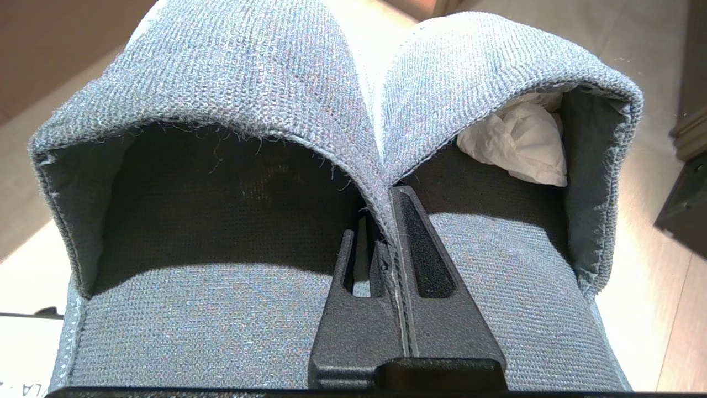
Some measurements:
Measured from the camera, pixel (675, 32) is 1079 millimeters away.
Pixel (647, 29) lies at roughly 1077 millimeters from the camera.
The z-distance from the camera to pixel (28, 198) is 709 millimeters.
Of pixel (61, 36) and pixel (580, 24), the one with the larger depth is pixel (580, 24).
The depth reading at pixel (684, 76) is 1001 millimeters.
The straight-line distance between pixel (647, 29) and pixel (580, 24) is 218 millimeters.
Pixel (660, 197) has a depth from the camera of 829 millimeters.
